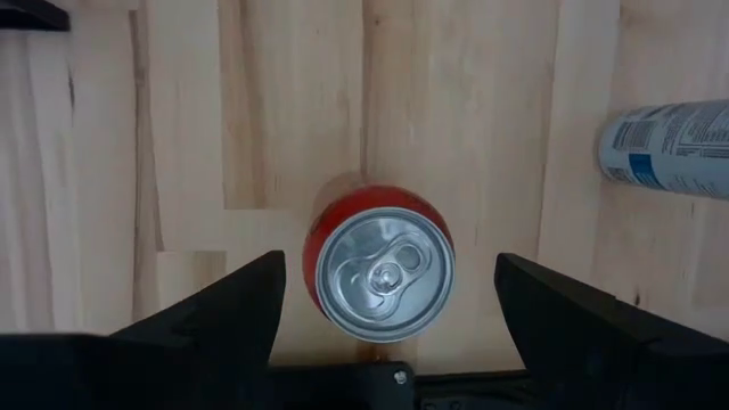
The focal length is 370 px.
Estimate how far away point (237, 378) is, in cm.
7.1
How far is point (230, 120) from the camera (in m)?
0.244
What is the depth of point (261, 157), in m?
0.249
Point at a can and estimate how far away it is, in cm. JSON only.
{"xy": [378, 246], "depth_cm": 13.9}
